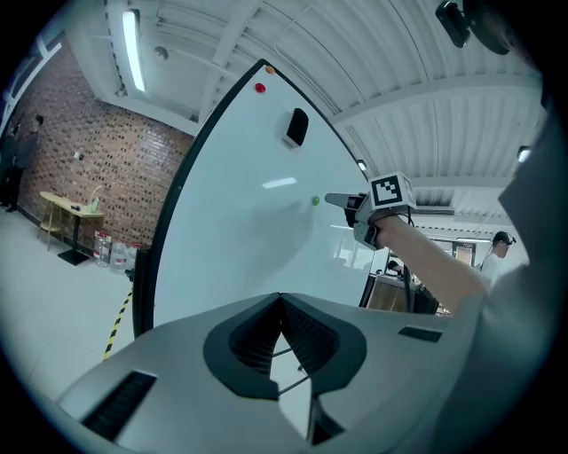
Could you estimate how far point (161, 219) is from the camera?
0.591 ft

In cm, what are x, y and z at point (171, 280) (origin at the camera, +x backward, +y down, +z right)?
(-19.3, 10.2, -20.1)

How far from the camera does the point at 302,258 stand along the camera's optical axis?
39.2cm

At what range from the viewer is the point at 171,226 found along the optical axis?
192mm

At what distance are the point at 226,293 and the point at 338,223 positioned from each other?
0.454 metres

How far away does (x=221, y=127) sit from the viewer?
22.3 cm

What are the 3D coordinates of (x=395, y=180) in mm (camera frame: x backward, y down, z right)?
(-208, -86, 218)

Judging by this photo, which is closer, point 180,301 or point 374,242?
point 180,301

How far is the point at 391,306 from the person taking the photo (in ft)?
4.774

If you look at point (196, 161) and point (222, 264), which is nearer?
point (196, 161)

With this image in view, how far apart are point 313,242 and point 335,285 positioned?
11.65 inches

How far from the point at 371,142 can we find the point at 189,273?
2.460 meters

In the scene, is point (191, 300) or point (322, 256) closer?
point (191, 300)

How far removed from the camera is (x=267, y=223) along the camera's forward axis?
1.016 feet

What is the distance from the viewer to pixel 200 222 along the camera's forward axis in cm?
22.2

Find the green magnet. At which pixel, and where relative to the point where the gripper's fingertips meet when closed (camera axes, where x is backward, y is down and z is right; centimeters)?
(316,202), offset (-30.2, -12.4, 9.8)

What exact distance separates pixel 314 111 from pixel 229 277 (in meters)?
0.584

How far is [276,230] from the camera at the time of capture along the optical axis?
0.327 metres
